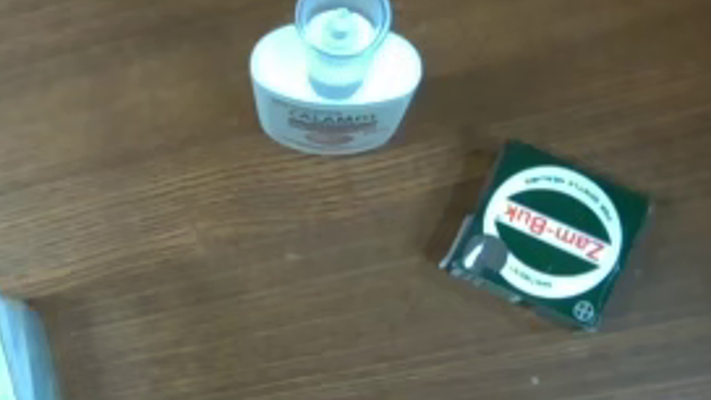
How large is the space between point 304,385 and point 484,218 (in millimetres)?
109

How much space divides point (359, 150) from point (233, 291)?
0.285 ft

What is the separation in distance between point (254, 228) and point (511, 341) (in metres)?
0.126

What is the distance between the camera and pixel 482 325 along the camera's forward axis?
1.291ft

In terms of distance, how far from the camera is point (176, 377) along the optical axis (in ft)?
1.247

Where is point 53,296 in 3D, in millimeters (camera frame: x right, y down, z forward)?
(-142, 46, 383)

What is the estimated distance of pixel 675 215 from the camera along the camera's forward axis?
1.340 feet

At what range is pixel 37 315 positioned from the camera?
0.381m

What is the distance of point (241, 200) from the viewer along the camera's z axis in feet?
1.301

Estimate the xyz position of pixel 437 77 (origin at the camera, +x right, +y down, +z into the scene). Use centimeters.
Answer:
(3.7, -5.9, 41.3)

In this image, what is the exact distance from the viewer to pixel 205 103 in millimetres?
404

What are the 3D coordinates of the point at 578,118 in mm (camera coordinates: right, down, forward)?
(102, -38, 414)

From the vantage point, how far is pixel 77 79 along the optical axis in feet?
1.320

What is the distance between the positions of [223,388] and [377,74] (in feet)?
0.526

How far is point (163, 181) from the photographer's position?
15.59 inches

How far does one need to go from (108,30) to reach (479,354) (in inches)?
9.22

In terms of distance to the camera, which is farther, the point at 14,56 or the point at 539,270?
the point at 14,56

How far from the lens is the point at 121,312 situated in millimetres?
383

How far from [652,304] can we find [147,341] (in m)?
0.227

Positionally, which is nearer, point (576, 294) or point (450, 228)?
point (576, 294)

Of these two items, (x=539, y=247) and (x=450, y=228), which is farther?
(x=450, y=228)
